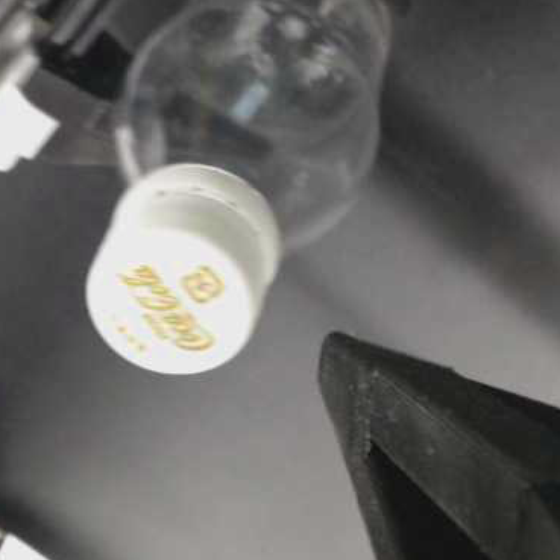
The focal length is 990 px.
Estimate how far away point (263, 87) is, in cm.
22.5
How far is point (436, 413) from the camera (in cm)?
10.8
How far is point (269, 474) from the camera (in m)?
0.458
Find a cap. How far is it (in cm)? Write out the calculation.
Location: (184, 270)
Edges: (145, 368), (223, 170)
Size in the image = √((223 − 145)² + (368 − 170)²) = 213 px
Physical size ≈ 3.9 cm
Distance = focal length × physical size ÷ size in the image = 990 × 3.9 ÷ 213 = 18.1 cm
